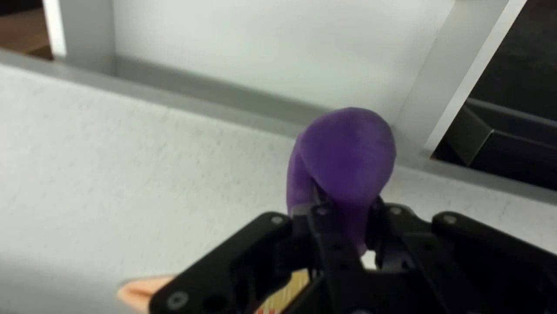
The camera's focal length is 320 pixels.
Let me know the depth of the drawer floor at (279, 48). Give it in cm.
Roughly 37.8cm
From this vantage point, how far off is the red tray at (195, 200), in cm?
Can't see any red tray
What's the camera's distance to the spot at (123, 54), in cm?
Roughly 39.8cm
